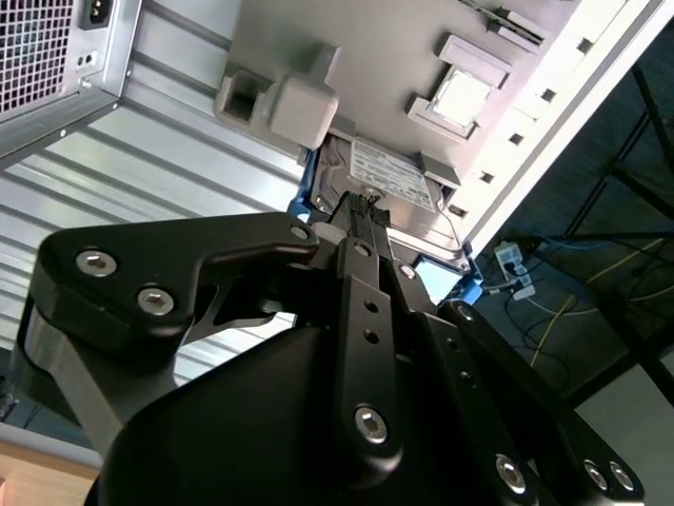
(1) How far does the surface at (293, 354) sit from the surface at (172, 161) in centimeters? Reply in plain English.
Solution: The real-world distance between the surface at (172, 161) and the surface at (293, 354) is approximately 33.7 cm.
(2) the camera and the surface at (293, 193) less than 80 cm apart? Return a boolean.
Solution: true
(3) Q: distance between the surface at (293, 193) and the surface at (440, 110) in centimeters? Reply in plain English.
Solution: The estimated distance from the surface at (440, 110) to the surface at (293, 193) is 14.7 cm.
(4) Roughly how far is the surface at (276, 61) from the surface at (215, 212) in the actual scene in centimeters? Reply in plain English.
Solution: The distance of the surface at (276, 61) from the surface at (215, 212) is about 15.2 cm.
